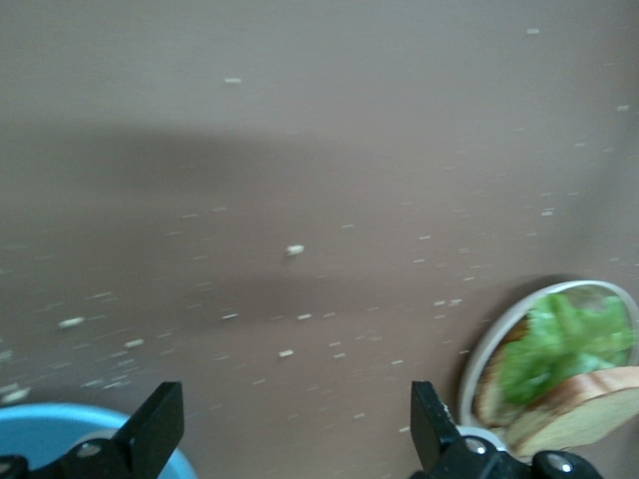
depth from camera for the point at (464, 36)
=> Approximately 0.253 m.
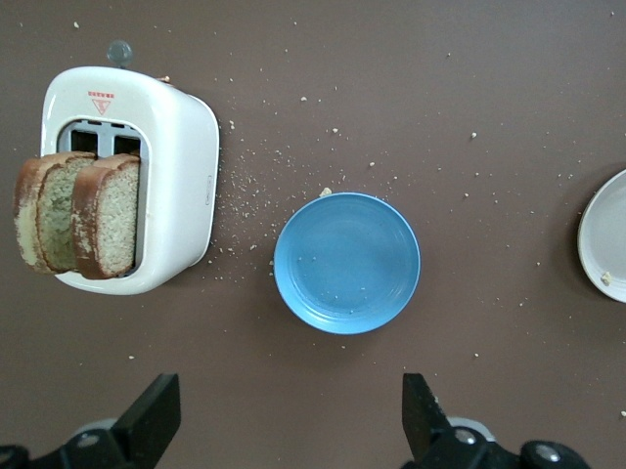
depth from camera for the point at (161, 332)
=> Approximately 0.561 m.
